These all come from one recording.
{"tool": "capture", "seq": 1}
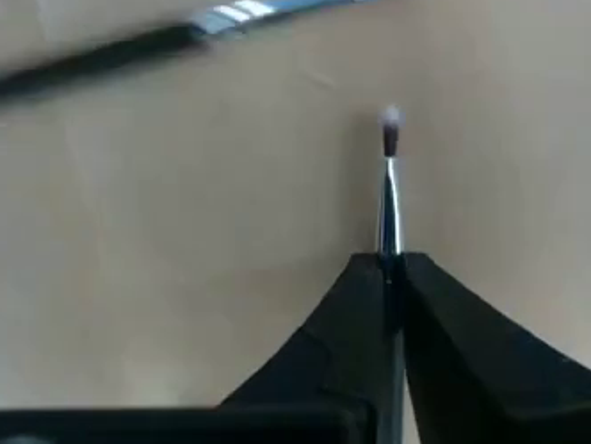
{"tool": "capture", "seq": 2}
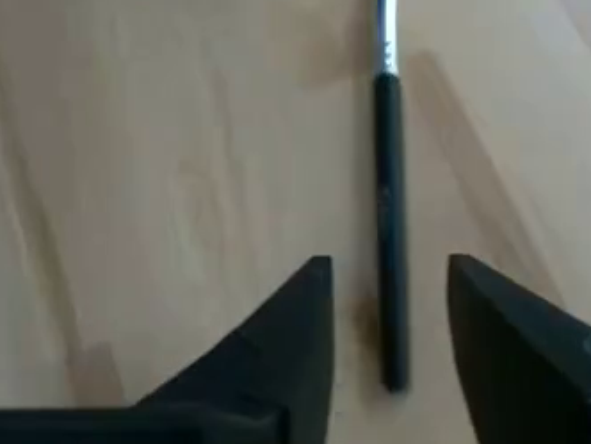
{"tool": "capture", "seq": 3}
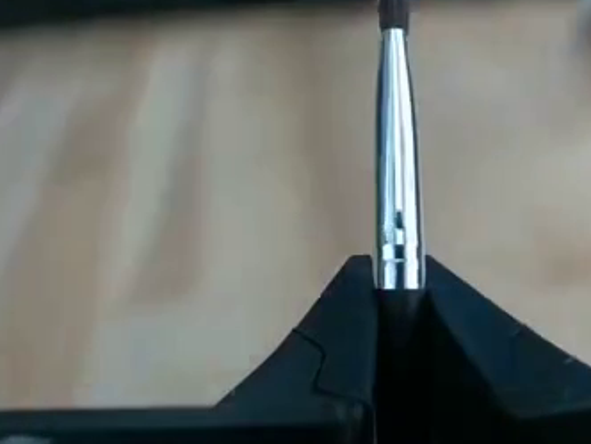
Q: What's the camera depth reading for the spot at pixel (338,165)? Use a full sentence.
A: In camera coordinates, the spot at pixel (338,165) has a depth of 293 millimetres.
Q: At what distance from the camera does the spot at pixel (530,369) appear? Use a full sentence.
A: The distance from the camera to the spot at pixel (530,369) is 64 millimetres.
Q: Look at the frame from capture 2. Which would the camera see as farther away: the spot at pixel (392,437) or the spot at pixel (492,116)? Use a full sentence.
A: Of the spot at pixel (392,437) and the spot at pixel (492,116), the more distant from the viewpoint is the spot at pixel (492,116).
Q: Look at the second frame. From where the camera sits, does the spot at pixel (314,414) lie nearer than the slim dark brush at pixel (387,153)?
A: Yes.
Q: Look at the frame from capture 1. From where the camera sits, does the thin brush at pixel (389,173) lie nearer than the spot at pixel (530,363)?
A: No.
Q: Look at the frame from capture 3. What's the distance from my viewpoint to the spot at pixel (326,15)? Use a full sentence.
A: The spot at pixel (326,15) appears at a camera distance of 428 millimetres.
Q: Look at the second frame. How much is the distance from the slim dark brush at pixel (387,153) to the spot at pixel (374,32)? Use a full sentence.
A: As the crow flies, the slim dark brush at pixel (387,153) to the spot at pixel (374,32) is 41 millimetres.
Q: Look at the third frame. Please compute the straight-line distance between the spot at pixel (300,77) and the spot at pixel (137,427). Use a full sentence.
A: A string stretched from the spot at pixel (300,77) to the spot at pixel (137,427) would measure 343 millimetres.
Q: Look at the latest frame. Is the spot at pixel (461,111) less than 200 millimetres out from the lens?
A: No.
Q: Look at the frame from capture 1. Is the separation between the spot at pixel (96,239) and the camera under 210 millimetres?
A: Yes.
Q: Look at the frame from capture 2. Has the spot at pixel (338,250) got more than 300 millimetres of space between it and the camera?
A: No.
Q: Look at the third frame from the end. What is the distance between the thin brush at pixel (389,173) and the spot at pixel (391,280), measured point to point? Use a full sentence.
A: The actual distance between the thin brush at pixel (389,173) and the spot at pixel (391,280) is close to 20 millimetres.
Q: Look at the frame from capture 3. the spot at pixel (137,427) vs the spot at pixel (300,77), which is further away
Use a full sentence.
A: From the camera's viewpoint, the farther of the spot at pixel (137,427) and the spot at pixel (300,77) is the spot at pixel (300,77).
